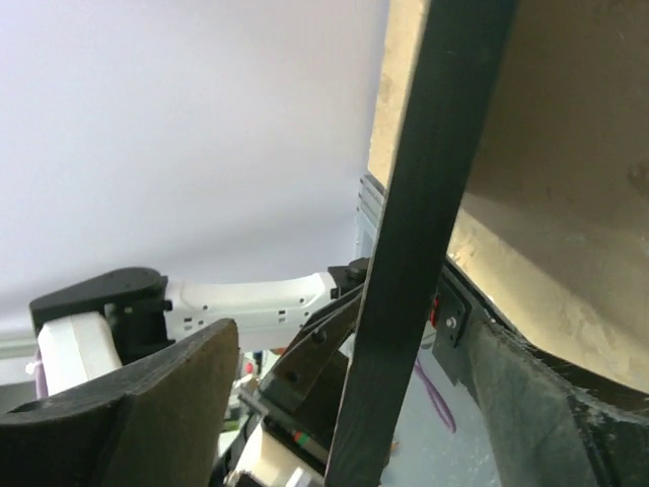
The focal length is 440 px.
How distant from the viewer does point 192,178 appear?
0.753 m

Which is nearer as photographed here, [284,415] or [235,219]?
[284,415]

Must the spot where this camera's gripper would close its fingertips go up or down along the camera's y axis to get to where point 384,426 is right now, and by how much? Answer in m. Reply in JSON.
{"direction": "down", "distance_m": 0.034}

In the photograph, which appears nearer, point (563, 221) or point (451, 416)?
point (563, 221)

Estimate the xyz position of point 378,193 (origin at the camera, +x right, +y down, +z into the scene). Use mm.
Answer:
(96, -88, 771)

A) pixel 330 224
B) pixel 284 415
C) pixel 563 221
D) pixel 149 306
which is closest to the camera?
pixel 284 415

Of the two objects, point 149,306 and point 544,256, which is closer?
point 544,256

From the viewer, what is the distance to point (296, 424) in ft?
0.723

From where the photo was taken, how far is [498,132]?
1.455 feet

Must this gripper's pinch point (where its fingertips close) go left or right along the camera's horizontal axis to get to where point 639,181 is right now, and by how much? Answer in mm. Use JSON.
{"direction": "right", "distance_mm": 214}

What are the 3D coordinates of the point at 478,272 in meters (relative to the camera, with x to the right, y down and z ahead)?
(0.176, 0.033, 0.491)

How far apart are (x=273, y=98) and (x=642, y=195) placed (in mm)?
562

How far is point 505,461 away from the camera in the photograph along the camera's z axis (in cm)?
10.7

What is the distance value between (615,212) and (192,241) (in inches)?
26.52

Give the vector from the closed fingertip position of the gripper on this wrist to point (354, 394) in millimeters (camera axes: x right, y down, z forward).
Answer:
(1, 21, -4)

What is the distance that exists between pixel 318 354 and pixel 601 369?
0.805 ft

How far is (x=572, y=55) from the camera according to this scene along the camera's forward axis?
0.346 metres

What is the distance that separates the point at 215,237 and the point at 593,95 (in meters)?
0.645

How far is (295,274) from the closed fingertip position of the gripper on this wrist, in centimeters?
75.6

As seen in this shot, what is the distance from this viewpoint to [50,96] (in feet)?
2.133

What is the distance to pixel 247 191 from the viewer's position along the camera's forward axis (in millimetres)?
789

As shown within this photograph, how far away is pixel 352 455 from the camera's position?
0.506ft

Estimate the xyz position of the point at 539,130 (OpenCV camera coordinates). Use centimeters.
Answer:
(19.5, -10.3, 38.6)

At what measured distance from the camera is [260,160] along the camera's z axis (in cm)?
76.6

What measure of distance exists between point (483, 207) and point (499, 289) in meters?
0.092

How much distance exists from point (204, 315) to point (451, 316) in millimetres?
294

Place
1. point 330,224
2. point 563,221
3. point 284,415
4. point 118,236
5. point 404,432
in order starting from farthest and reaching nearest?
point 330,224, point 118,236, point 404,432, point 563,221, point 284,415
